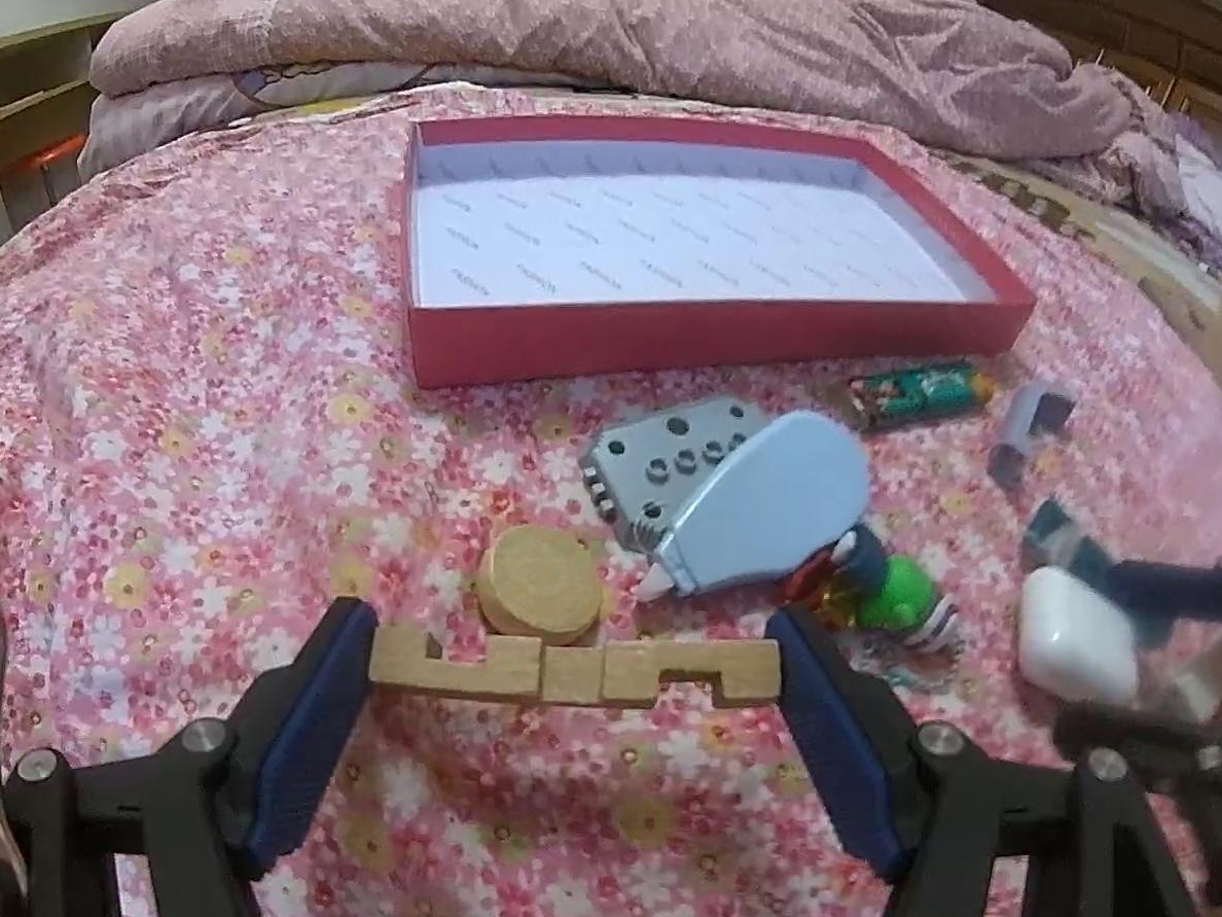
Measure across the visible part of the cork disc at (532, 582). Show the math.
True size ~ 3.1 cm
Edge pixels: (479, 572), (602, 596)
Size in the image = sqrt((602 - 479)**2 + (596 - 572)**2) = 125 px
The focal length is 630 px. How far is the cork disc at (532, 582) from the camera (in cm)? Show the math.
Distance = focal length * true size / size in the image = 630 * 3.1 / 125 = 15.6 cm
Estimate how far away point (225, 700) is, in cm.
13.2
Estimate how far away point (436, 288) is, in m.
0.24
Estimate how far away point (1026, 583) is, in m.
0.16
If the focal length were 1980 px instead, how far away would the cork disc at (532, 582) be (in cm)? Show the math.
Distance = focal length * true size / size in the image = 1980 * 3.1 / 125 = 49.1 cm
